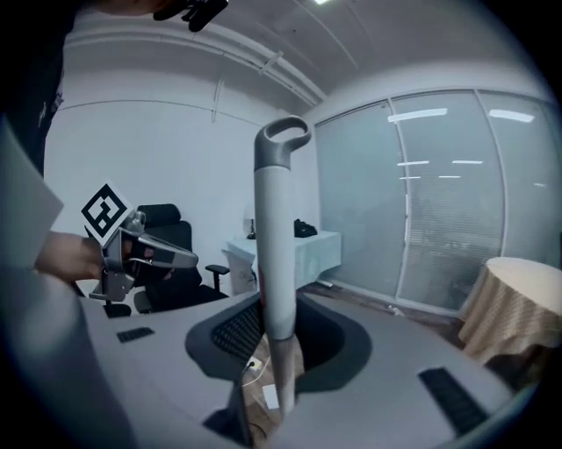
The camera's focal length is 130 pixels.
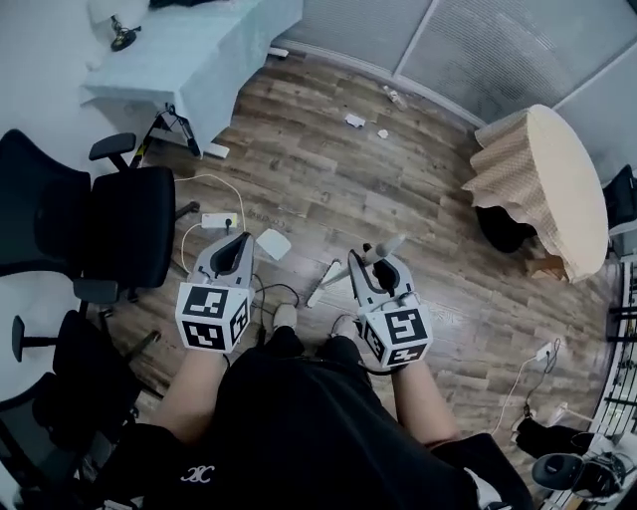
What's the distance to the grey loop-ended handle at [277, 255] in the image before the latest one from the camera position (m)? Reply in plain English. The photo places the grey loop-ended handle at [277, 255] in the image before the latest one at a depth of 0.08 meters.
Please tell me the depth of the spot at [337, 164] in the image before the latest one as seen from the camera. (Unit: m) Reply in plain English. The spot at [337, 164] in the image before the latest one is at a depth of 1.56 meters.
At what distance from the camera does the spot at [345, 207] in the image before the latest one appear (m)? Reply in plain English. The spot at [345, 207] in the image before the latest one appears at a camera distance of 1.57 meters.
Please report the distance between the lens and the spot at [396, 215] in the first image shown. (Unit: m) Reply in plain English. The depth of the spot at [396, 215] in the first image shown is 1.14 meters.
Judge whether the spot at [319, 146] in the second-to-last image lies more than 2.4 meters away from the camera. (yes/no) no
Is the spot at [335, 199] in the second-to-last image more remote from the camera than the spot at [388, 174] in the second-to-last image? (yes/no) yes
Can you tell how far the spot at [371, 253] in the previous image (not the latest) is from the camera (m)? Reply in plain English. Looking through the camera, the spot at [371, 253] in the previous image (not the latest) is about 1.37 meters away.
